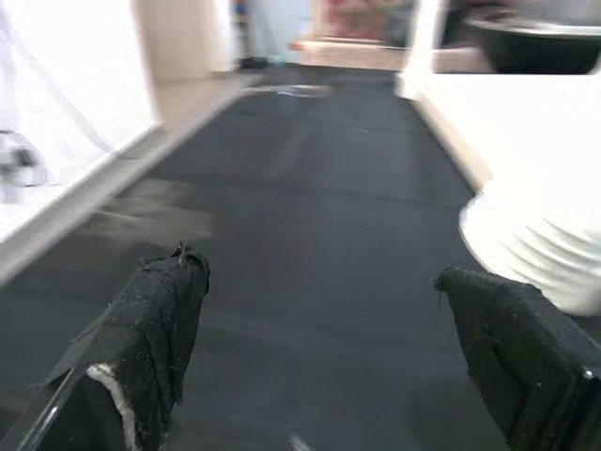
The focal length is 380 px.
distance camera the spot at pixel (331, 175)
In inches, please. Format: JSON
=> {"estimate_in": 16.9}
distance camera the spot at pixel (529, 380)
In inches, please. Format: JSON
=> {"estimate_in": 2.7}
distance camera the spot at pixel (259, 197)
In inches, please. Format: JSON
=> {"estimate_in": 15.6}
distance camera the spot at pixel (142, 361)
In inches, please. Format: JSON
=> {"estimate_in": 2.5}
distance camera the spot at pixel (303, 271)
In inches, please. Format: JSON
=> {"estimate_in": 12.1}
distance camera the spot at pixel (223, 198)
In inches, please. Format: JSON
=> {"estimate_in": 15.7}
